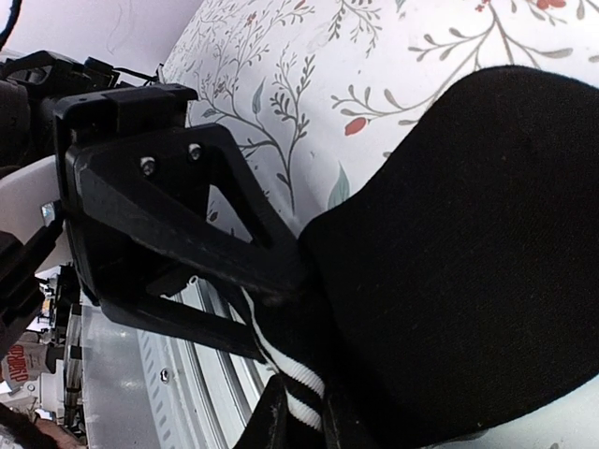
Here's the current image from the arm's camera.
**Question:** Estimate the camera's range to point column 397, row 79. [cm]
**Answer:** ~11.0cm

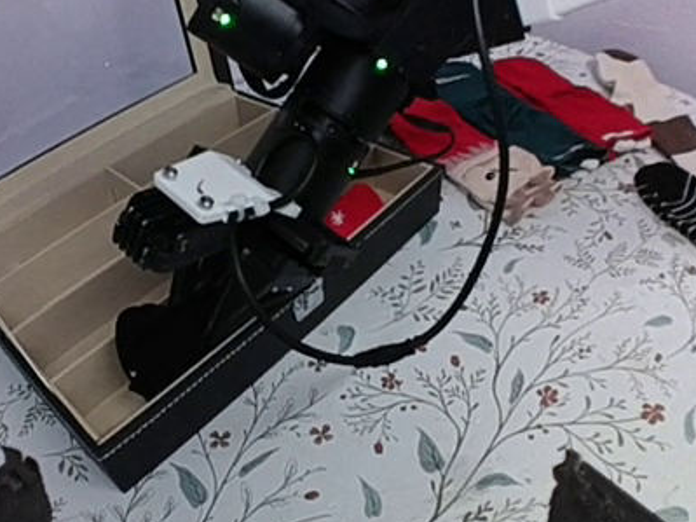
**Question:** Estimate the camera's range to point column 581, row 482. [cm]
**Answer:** ~8.9cm

